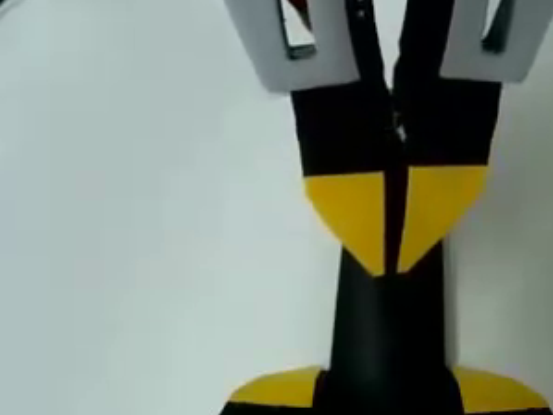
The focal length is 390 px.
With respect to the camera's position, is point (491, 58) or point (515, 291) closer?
point (491, 58)

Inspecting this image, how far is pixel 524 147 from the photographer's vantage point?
0.16m

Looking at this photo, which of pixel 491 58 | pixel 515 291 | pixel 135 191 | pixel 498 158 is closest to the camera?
pixel 491 58

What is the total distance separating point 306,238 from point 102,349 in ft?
0.37

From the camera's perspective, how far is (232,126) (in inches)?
8.44

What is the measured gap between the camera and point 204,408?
14.0cm

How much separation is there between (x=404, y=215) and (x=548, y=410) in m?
0.06

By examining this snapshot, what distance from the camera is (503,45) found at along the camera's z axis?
7.1cm

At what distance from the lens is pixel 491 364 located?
117 millimetres

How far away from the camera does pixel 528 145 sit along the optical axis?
0.514ft

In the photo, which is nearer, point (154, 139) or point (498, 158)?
point (498, 158)

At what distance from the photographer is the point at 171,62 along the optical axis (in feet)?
0.89

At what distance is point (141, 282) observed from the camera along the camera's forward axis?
0.18m

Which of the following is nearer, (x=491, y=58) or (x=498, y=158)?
(x=491, y=58)

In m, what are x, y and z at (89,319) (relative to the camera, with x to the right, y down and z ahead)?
(-0.096, 0.055, 0.175)

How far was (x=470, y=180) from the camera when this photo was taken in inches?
3.67

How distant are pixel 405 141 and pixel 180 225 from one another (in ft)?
0.42

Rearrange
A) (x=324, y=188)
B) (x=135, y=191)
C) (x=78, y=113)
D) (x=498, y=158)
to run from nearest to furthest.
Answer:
(x=324, y=188) < (x=498, y=158) < (x=135, y=191) < (x=78, y=113)

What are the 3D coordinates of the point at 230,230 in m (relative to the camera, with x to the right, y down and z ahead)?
(-0.021, 0.011, 0.179)

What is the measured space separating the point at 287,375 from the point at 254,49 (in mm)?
83

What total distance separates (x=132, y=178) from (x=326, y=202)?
0.15 meters

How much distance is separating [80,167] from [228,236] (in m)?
0.13

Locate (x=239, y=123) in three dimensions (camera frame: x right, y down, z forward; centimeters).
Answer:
(-2.1, -4.5, 21.4)
